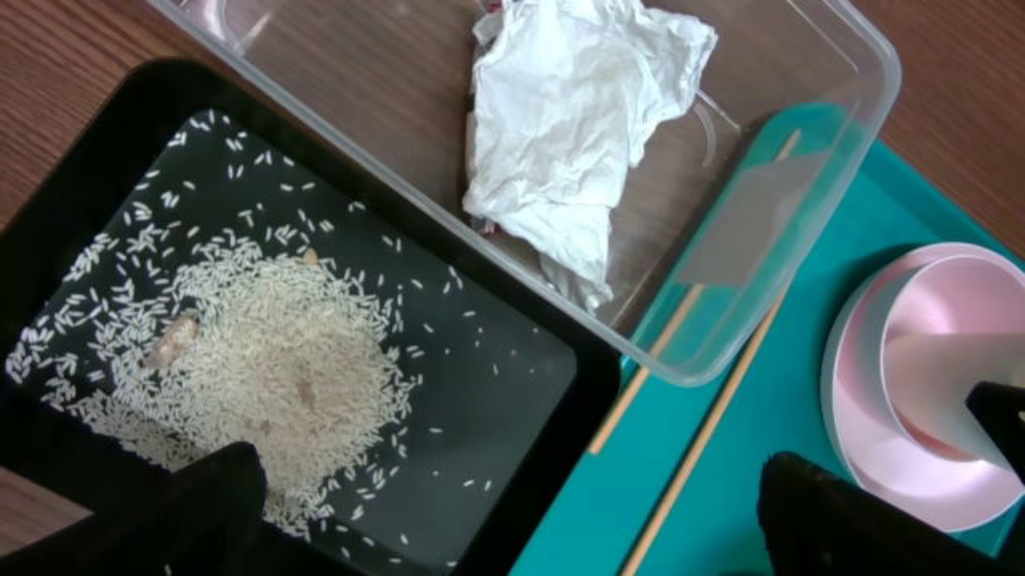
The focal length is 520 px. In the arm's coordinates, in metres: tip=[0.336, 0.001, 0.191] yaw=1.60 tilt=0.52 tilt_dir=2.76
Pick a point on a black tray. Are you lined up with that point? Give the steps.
Black tray: pixel (550, 402)
Where the gripper would land: (437, 355)
Error right in the picture ≈ 0.064 m
Error up in the picture ≈ -0.028 m
Picture right, in the arm's axes = (cos(yaw), sin(yaw)) = (cos(1.60), sin(1.60)) = (-0.029, 1.000)
Picture up, in the arm's axes = (-sin(yaw), cos(yaw)) = (-1.000, -0.029)
Move = error right · picture right + error up · picture up = 0.064 · (-0.029, 1.000) + (-0.028) · (-1.000, -0.029) = (0.026, 0.065) m
New position = tip + move = (0.336, 0.001) + (0.026, 0.065) = (0.362, 0.066) m
Length of the move = √(0.026² + 0.065²) = 0.070 m
Lined up (within 0.02 m)? 0.070 ≥ 0.02, so no
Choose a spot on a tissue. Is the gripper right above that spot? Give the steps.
Tissue: pixel (593, 63)
Where the gripper would land: (437, 355)
Error right in the picture ≈ 0.072 m
Error up in the picture ≈ 0.149 m
Picture right, in the arm's axes = (cos(yaw), sin(yaw)) = (cos(1.60), sin(1.60)) = (-0.029, 1.000)
Picture up, in the arm's axes = (-sin(yaw), cos(yaw)) = (-1.000, -0.029)
Move = error right · picture right + error up · picture up = 0.072 · (-0.029, 1.000) + 0.149 · (-1.000, -0.029) = (-0.151, 0.068) m
New position = tip + move = (0.336, 0.001) + (-0.151, 0.068) = (0.185, 0.069) m
Length of the move = √((-0.151)² + 0.068²) = 0.166 m
Lined up (within 0.02 m)? 0.166 ≥ 0.02, so no
